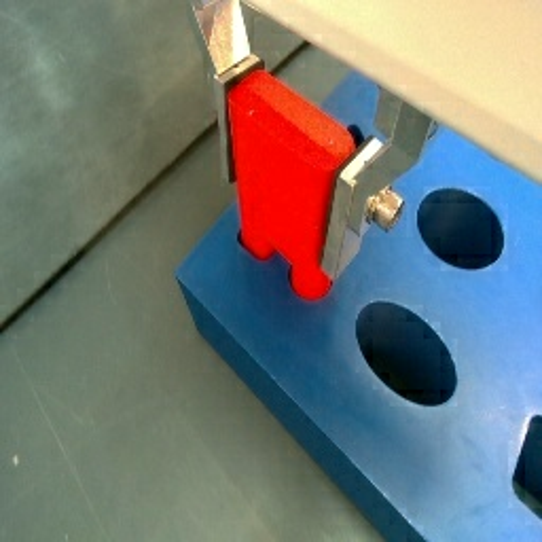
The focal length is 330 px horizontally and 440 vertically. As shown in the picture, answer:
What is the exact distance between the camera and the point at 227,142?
136mm

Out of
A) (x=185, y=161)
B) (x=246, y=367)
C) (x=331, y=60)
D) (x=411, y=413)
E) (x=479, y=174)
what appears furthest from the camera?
(x=331, y=60)

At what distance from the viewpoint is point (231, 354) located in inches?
7.18

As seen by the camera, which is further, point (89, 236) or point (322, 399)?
point (89, 236)

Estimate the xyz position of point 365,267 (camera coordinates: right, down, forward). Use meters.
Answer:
(0.052, -0.002, 0.171)

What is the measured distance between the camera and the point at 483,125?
63 millimetres

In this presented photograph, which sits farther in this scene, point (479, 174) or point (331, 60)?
point (331, 60)

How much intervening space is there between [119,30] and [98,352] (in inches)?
7.26

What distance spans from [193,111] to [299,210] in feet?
0.67

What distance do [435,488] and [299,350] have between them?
0.218 feet

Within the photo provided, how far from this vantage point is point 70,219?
0.25 meters

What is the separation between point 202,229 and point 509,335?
197 mm

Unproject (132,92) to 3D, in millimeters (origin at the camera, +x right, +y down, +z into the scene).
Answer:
(-106, -109, 263)

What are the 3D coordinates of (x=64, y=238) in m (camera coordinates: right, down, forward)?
(-0.149, -0.020, 0.244)

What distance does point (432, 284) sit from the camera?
160 millimetres

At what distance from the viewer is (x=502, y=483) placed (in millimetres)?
124

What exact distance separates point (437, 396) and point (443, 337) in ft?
0.10

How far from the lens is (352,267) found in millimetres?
171

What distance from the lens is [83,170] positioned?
0.815 feet

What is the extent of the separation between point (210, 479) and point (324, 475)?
61mm

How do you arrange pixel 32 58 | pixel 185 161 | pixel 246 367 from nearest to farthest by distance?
pixel 246 367, pixel 32 58, pixel 185 161

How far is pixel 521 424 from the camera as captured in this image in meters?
0.13

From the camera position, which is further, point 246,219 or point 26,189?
point 26,189
